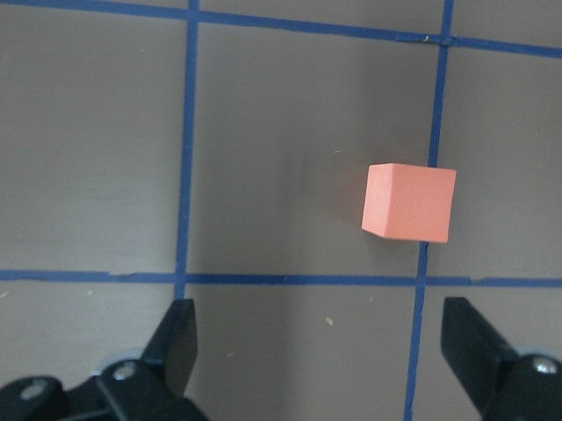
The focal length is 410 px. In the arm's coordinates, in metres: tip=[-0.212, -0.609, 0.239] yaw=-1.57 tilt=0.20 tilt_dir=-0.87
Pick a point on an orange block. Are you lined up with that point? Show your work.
Orange block: at (408, 197)
Spot straight below the gripper: (267, 231)
Gap right in the image: about 0.115 m
Gap up in the image: about 0.033 m
Image right, in the arm's axes = (cos(yaw), sin(yaw)) = (cos(-1.57), sin(-1.57)) = (0.001, -1.000)
Image up, in the arm's axes = (-sin(yaw), cos(yaw)) = (1.000, 0.001)
Move = gap right * image right + gap up * image up = 0.115 * (0.001, -1.000) + 0.033 * (1.000, 0.001) = (0.033, -0.115) m
New position = tip + move = (-0.212, -0.609) + (0.033, -0.115) = (-0.179, -0.724) m
Distance to move = sqrt(0.033^2 + (-0.115)^2) = 0.120 m
Lined up (within 0.02 m)? 0.120 >= 0.02, so no
